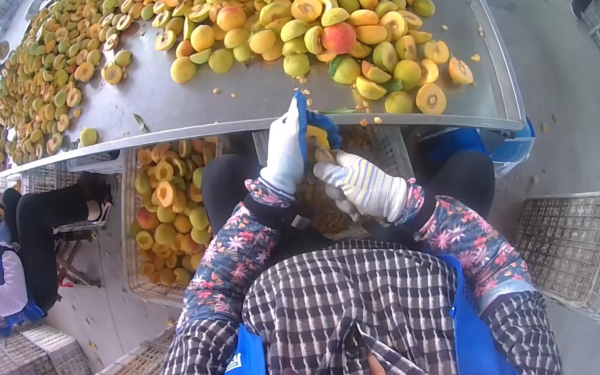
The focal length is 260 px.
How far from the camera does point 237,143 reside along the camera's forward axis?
31.86 inches

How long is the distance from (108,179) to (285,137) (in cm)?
103.4

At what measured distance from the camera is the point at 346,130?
89.6 cm

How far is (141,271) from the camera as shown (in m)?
0.722

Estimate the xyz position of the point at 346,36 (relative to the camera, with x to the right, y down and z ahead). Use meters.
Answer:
(0.088, -0.290, 0.439)

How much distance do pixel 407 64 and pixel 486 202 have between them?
1.019 feet

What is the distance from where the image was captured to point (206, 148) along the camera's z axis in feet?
2.409

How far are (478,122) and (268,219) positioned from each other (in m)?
0.464

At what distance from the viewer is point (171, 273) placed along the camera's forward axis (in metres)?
0.769

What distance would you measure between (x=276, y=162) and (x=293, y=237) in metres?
0.123

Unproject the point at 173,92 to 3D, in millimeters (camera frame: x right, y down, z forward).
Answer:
(-305, -230, 548)

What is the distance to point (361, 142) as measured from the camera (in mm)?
872

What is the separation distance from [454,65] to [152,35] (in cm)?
79.2

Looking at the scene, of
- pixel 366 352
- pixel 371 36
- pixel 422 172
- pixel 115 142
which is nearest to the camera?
pixel 366 352

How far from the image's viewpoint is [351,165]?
0.338m

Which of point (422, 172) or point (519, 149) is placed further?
point (422, 172)

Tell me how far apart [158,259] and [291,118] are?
70.1cm

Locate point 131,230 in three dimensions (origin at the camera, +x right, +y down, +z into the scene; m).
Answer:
(-0.531, 0.132, 0.695)

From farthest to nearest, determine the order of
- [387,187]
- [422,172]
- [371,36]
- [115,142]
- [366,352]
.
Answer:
[422,172] > [115,142] > [371,36] > [387,187] > [366,352]

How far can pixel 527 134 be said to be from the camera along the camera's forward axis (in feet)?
1.929

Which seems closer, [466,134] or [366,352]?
[366,352]

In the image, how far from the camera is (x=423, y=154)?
2.797 feet

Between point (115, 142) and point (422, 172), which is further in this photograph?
point (422, 172)
